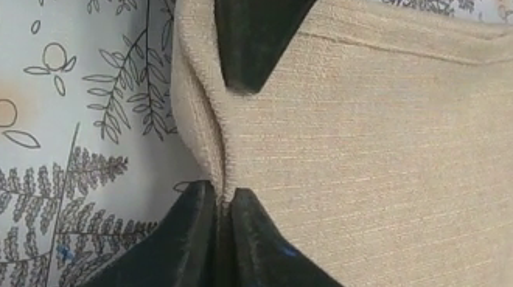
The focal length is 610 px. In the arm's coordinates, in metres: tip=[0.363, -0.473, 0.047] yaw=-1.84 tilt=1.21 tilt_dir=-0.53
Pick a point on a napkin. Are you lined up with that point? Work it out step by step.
Napkin: pixel (426, 151)
Where the gripper would land if lowered vertically: (180, 206)
Error right in the picture ≈ 0.099 m
Error up in the picture ≈ 0.027 m
Picture right, in the arm's axes = (cos(yaw), sin(yaw)) = (cos(-1.84), sin(-1.84)) = (-0.266, -0.964)
Picture up, in the arm's axes = (-sin(yaw), cos(yaw)) = (0.964, -0.266)
Move = error right × picture right + error up × picture up = 0.099 × (-0.266, -0.964) + 0.027 × (0.964, -0.266) = (0.000, -0.103) m
Target = tip + move = (0.363, -0.473) + (0.000, -0.103) = (0.363, -0.576) m
Length of the move = √(0.000² + (-0.103)²) = 0.103 m
Lined up (within 0.02 m)? 0.103 ≥ 0.02, so no
